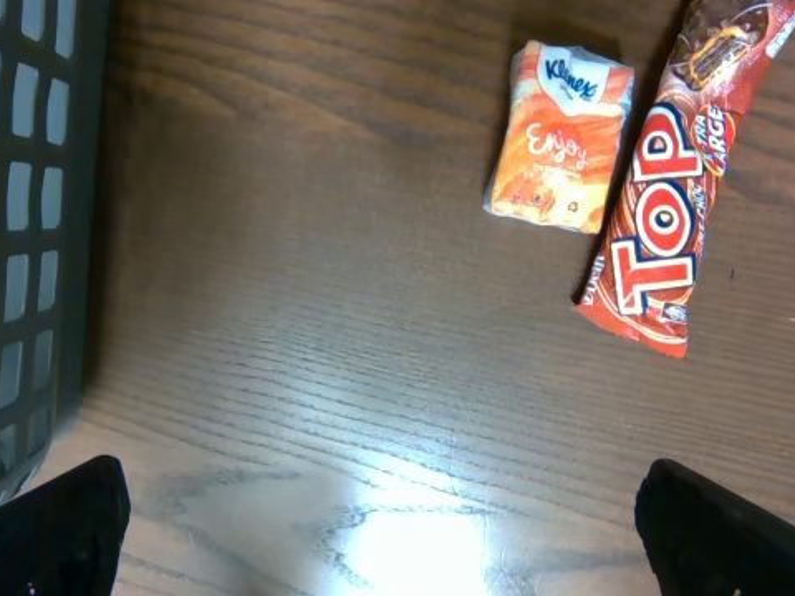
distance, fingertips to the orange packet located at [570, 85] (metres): 0.200
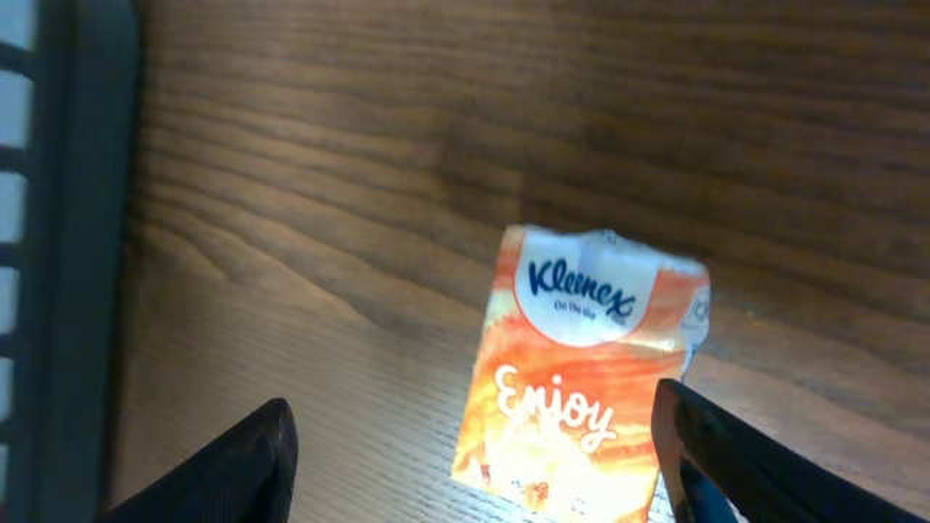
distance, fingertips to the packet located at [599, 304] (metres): 0.048
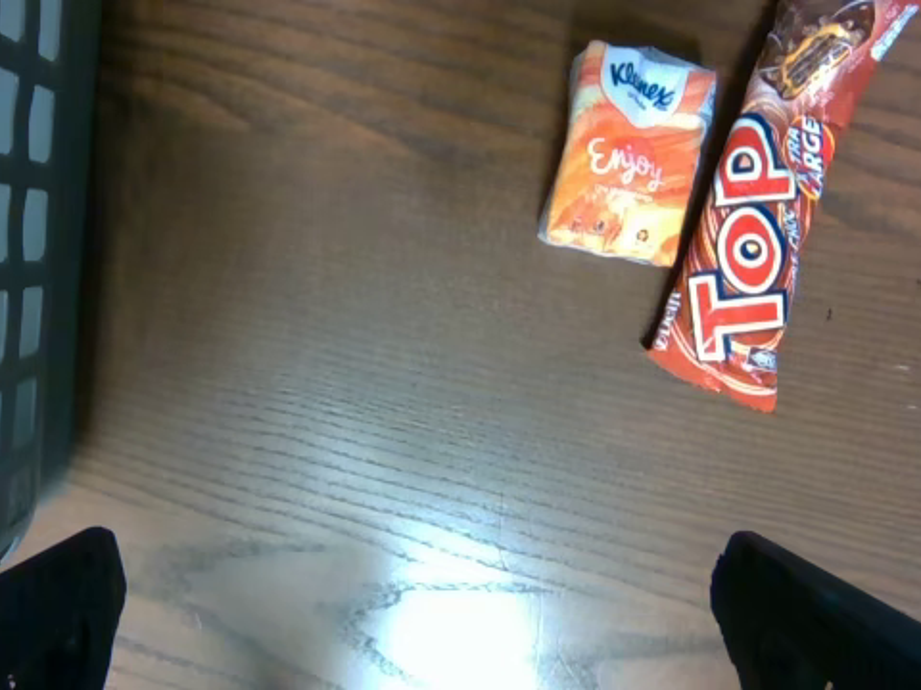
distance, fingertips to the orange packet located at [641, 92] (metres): 0.197
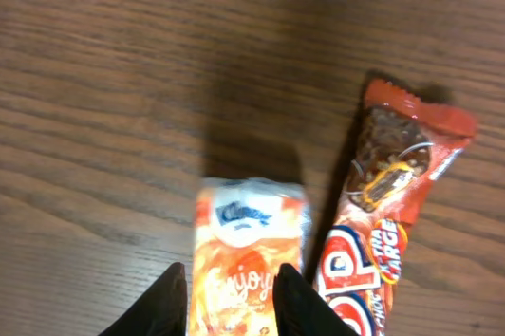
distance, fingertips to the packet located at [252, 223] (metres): 0.045
